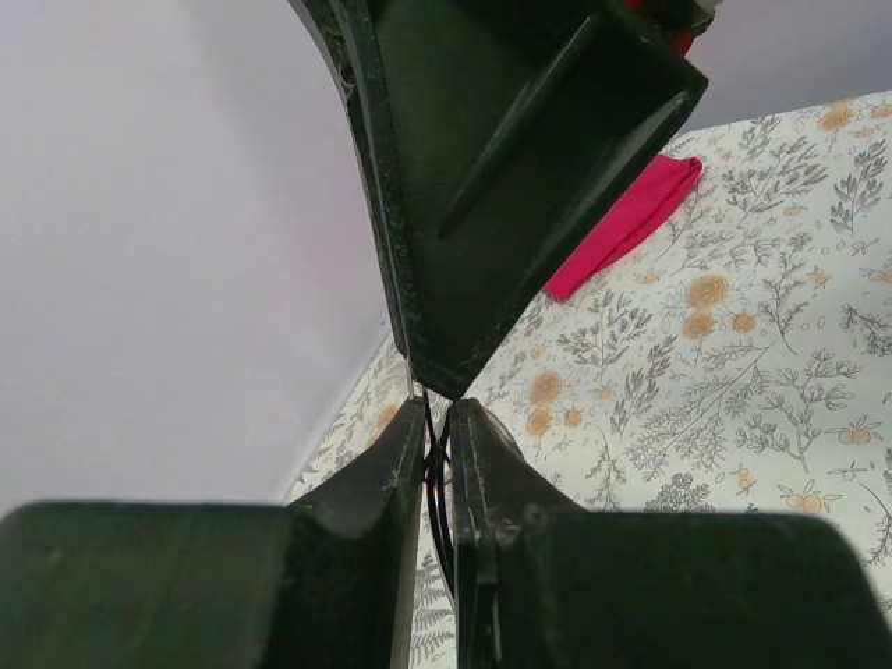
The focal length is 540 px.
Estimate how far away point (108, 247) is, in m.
0.625
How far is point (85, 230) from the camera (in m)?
0.610
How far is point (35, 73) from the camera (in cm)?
57.0
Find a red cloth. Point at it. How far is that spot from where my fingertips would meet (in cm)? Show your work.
Where the fingertips would meet: pixel (435, 410), depth ≈ 14.9 cm
Red cloth: pixel (627, 222), depth ≈ 61.9 cm
Forward = object depth - fingertip depth = 61.9 - 14.9 = 47.0 cm
Right of the fingertips ≈ 20.8 cm
Down from the fingertips ≈ -15.6 cm
Straight-line distance = √(forward² + right² + down²) = √(47.0² + 20.8² + (-15.6)²) = 53.7 cm
